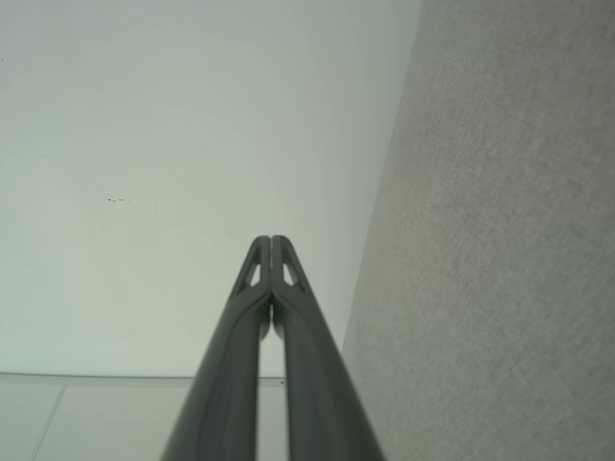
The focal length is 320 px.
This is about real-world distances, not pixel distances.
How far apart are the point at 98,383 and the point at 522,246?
1319 mm

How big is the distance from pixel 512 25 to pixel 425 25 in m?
0.136

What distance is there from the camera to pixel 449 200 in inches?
10.10

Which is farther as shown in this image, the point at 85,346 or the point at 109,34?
the point at 85,346

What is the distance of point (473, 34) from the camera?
230 millimetres

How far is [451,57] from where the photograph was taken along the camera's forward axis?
257 mm

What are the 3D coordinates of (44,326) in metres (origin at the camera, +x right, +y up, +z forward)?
(-0.832, -0.309, 0.879)

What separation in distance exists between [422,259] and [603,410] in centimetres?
16.3

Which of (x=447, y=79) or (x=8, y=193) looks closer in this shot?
(x=447, y=79)

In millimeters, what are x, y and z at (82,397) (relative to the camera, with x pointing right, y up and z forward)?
(-776, -582, 975)

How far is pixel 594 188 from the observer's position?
0.150 meters

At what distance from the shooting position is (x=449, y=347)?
0.254 metres

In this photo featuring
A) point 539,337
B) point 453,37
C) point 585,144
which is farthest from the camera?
point 453,37

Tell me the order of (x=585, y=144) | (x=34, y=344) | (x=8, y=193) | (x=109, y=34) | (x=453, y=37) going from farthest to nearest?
(x=34, y=344) → (x=8, y=193) → (x=109, y=34) → (x=453, y=37) → (x=585, y=144)

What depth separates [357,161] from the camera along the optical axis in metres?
0.639

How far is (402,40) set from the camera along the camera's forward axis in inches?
20.43

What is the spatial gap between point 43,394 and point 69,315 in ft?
1.274

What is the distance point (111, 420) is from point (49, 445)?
186 millimetres

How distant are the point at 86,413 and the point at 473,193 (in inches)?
49.90

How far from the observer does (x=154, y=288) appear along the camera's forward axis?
31.87 inches

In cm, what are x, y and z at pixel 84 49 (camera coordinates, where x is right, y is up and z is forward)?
(-37.7, 30.9, 47.3)

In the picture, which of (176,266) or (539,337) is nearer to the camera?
(539,337)

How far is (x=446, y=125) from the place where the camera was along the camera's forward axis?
0.263 m
